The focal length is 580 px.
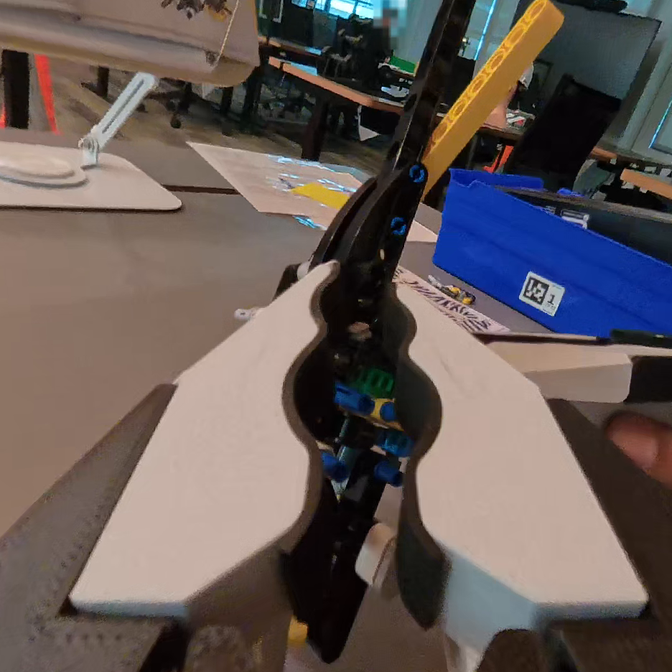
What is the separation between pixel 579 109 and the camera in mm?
2383

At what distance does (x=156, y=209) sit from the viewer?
0.546m

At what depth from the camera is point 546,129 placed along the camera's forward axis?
7.883 feet

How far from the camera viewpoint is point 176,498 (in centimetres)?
7.8

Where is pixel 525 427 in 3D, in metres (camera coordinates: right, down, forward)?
(0.029, 0.014, 0.086)

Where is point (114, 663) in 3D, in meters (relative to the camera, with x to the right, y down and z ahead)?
(-0.022, 0.033, 0.060)

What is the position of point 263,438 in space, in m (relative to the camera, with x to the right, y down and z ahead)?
(-0.010, 0.015, 0.087)

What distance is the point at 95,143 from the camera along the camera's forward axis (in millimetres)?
591

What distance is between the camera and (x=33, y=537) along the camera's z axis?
7.4 cm

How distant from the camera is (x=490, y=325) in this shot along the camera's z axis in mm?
516

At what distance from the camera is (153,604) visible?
0.065m

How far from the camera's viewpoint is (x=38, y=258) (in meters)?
0.410
